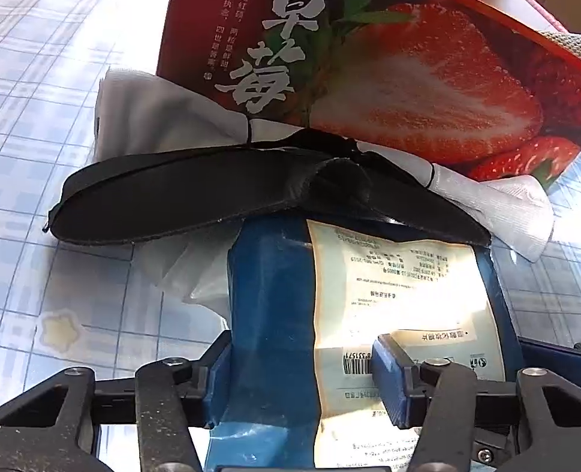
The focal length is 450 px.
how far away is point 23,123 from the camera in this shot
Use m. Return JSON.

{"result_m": 0.214}

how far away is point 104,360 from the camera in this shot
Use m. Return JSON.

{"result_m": 0.159}

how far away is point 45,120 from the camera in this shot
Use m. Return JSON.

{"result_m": 0.222}

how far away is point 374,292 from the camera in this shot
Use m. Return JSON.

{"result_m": 0.162}

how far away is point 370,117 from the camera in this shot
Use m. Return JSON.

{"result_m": 0.254}

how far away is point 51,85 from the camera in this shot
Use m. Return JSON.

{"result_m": 0.240}

